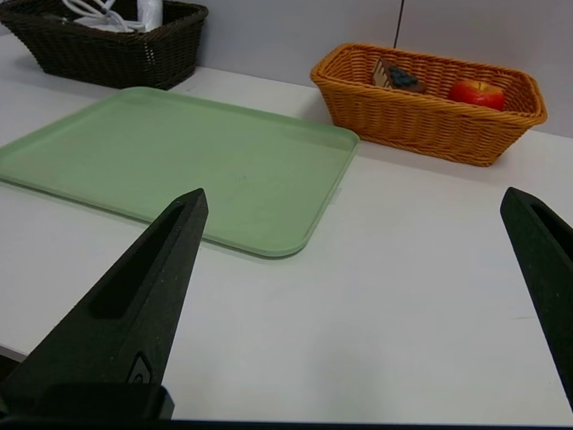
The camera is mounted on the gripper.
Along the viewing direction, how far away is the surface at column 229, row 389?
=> 253 millimeters.
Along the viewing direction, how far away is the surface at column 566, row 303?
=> 86 millimeters.
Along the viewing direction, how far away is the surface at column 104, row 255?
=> 349 millimeters.
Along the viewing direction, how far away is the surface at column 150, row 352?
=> 87 millimeters.
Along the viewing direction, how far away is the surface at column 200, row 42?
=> 740 millimeters.
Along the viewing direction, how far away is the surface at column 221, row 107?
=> 596 millimeters.
